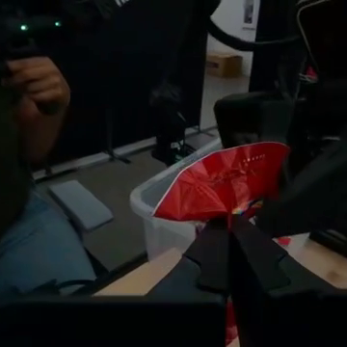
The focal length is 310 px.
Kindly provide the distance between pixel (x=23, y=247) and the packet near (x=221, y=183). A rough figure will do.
roughly 0.7 meters

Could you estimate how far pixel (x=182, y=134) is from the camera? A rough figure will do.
roughly 0.7 meters

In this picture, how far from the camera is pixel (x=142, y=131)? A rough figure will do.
roughly 2.9 meters

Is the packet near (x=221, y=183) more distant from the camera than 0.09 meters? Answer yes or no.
yes

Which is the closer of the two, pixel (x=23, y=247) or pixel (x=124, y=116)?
pixel (x=23, y=247)

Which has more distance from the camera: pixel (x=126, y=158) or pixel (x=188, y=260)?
pixel (x=126, y=158)

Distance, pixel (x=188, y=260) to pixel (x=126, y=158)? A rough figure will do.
roughly 2.8 meters

